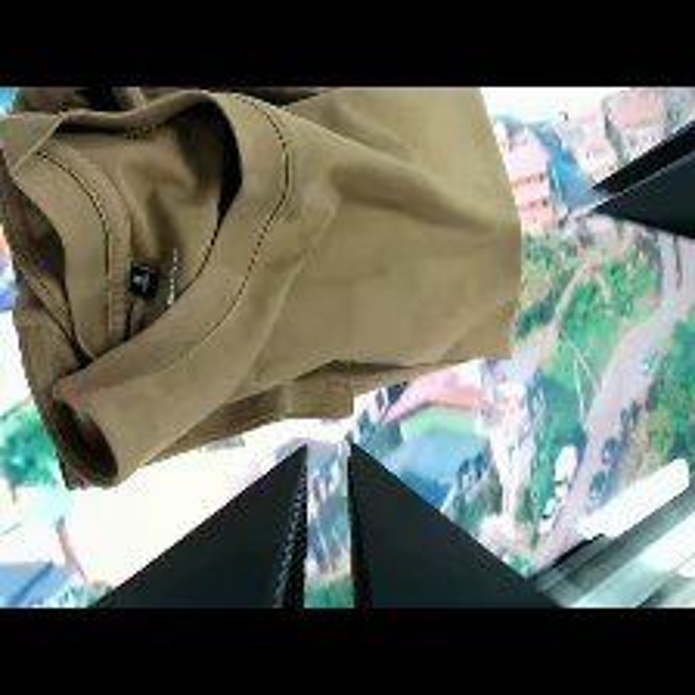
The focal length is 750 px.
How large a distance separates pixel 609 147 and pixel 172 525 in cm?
43.7

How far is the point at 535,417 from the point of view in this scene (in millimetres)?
570

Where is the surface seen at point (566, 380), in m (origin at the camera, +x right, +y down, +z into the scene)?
(0.191, 0.016, 0.587)

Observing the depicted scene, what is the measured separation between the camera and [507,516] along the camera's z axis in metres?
0.565

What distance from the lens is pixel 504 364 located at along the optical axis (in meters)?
0.545

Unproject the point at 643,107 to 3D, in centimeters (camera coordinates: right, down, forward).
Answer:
(25.9, -20.5, 60.3)

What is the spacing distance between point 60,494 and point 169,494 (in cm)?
5.8

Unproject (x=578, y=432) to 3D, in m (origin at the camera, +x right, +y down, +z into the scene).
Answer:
(0.206, 0.059, 0.603)

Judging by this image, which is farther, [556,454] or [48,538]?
[556,454]

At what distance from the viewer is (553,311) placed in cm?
57.0

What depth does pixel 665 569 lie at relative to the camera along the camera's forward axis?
0.676m

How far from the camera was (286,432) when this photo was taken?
0.445 meters

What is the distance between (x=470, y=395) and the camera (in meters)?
0.529

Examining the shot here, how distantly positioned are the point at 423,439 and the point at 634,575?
0.931ft

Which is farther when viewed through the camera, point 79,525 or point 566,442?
point 566,442

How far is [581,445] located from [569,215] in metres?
0.186

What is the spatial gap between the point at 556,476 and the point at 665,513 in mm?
166

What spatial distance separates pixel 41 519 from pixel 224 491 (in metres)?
0.101

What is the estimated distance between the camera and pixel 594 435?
2.024 feet

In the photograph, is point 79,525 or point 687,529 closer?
point 79,525

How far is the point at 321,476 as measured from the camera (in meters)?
0.461
